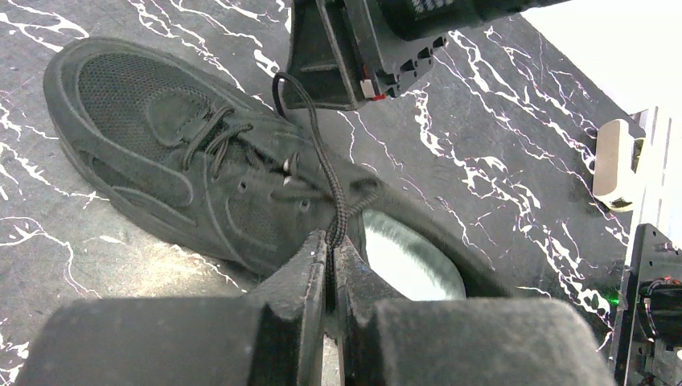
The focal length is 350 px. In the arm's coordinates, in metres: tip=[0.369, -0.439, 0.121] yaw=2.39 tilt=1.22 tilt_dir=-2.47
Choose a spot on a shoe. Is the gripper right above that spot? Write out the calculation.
Shoe: at (228, 180)
Going straight down, the gripper lands at: (276, 264)
Offset right in the picture ≈ -0.041 m
Offset up in the picture ≈ 0.034 m
Picture right, in the arm's axes = (cos(yaw), sin(yaw)) = (cos(2.39), sin(2.39)) = (-0.731, 0.683)
Picture up, in the arm's axes = (-sin(yaw), cos(yaw)) = (-0.683, -0.731)
Move = offset right × picture right + offset up × picture up = -0.041 × (-0.731, 0.683) + 0.034 × (-0.683, -0.731) = (0.007, -0.053) m
Goal = tip + move = (0.369, -0.439) + (0.007, -0.053) = (0.376, -0.492) m
Distance to move = √(0.007² + (-0.053)²) = 0.053 m
Lined up (within 0.02 m)? 0.053 ≥ 0.02, so no
